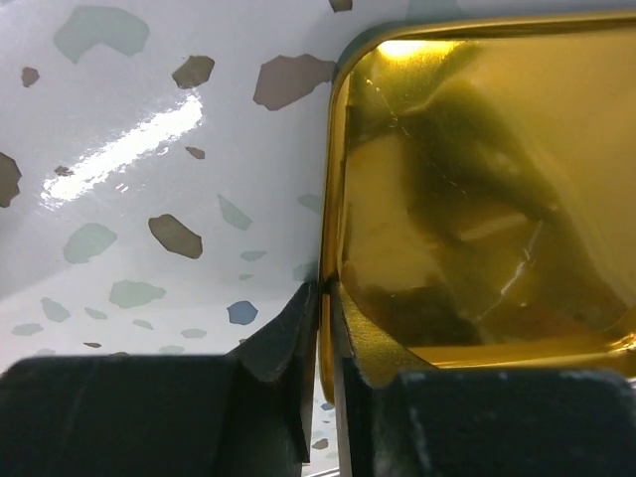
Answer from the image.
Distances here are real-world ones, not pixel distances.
Measured point to point, point (565, 288) and point (93, 170) are 7.1 in apart.
The depth of point (510, 210) is 5.1 in.
Point (291, 218) appears at a camera distance of 4.9 in.
For point (565, 288) versus point (49, 362), closer to the camera is point (49, 362).
